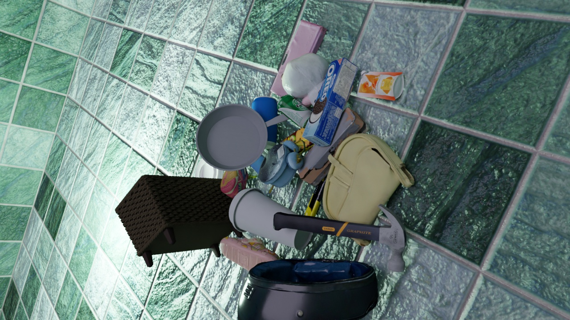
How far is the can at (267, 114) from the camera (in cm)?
121.9
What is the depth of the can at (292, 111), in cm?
110.4
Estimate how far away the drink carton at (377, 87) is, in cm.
100.2
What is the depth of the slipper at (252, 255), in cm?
116.3
